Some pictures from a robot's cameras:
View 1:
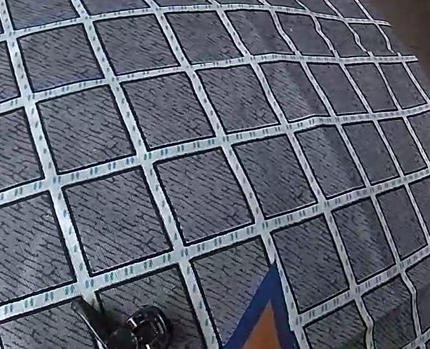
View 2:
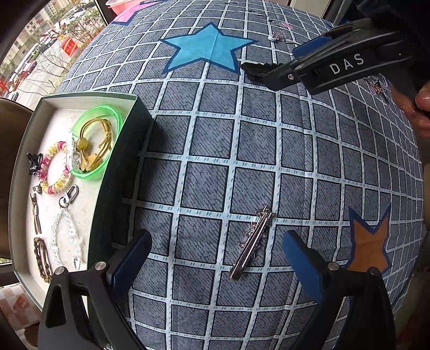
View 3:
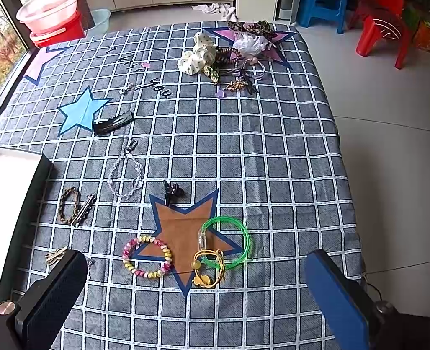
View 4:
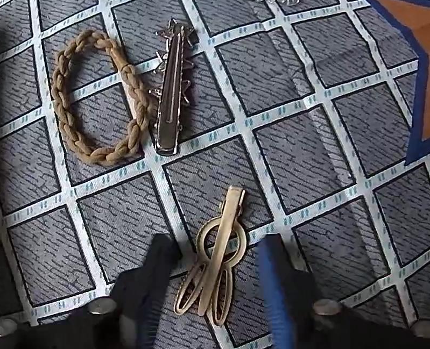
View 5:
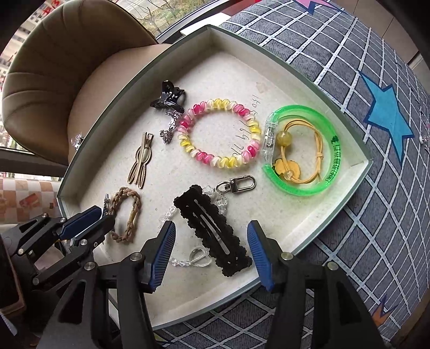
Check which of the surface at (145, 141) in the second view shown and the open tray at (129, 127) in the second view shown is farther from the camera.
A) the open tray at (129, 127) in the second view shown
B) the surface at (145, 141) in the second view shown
B
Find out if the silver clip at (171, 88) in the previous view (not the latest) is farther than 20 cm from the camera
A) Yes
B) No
B
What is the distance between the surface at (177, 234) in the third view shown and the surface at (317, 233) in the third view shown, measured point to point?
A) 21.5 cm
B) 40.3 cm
A
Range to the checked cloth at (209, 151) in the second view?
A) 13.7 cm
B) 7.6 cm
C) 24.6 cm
A
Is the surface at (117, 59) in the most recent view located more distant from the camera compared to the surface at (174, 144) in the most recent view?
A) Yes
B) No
A
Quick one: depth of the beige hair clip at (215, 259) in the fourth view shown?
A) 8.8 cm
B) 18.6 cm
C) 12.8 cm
C
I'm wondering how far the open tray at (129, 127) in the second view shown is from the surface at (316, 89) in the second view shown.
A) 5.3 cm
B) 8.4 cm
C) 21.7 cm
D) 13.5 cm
D
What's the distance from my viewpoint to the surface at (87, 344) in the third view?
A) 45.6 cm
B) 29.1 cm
B
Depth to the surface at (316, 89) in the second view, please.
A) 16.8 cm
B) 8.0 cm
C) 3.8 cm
B
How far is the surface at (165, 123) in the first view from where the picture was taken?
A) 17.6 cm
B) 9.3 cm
A
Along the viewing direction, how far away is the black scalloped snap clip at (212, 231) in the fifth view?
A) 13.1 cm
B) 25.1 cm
A
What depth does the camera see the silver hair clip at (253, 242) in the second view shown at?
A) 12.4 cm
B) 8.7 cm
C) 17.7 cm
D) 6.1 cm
A
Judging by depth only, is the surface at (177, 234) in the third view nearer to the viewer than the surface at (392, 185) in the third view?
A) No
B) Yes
B
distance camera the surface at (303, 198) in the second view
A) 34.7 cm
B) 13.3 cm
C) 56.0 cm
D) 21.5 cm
B
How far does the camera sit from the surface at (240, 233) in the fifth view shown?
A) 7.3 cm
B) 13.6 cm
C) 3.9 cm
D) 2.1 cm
B
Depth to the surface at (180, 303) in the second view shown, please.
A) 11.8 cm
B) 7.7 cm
A
